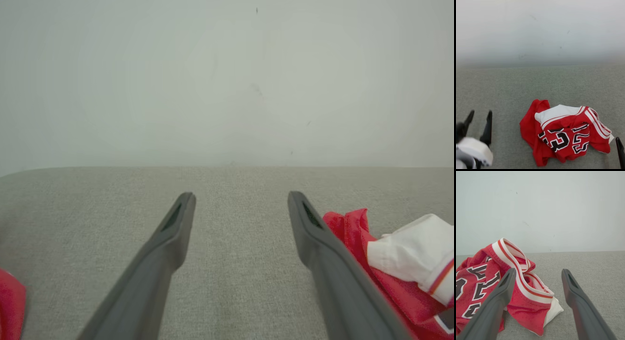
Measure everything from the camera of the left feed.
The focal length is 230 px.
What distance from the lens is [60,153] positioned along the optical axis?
0.622 metres

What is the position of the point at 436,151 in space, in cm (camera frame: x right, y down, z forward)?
(68.5, -6.1, 72.1)

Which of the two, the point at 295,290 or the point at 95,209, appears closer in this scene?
the point at 295,290

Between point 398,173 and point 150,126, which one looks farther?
point 150,126

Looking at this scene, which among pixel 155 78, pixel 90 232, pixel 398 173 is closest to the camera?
pixel 90 232

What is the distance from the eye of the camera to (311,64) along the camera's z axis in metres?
0.539

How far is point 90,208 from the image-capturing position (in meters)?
0.294

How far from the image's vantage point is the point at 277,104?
589mm

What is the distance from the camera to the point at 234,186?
1.139ft

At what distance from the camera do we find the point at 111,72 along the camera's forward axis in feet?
1.701

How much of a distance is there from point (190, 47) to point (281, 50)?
207 mm

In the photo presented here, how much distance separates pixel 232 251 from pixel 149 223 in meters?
0.102

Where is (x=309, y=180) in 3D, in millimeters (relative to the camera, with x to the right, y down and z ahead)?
(135, 17, 378)

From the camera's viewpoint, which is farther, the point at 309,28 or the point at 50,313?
the point at 309,28

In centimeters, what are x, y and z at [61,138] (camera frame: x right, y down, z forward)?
(-42.3, -8.2, 59.7)

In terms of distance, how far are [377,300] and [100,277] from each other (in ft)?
0.743

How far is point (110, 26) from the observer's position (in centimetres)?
47.0

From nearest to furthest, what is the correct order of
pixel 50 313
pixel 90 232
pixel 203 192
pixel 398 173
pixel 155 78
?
pixel 50 313, pixel 90 232, pixel 203 192, pixel 398 173, pixel 155 78

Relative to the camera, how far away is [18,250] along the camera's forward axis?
235mm

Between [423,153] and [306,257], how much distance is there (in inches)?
35.15

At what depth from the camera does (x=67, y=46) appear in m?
0.485

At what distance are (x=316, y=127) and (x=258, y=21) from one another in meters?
0.309

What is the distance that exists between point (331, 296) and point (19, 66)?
70.2 cm
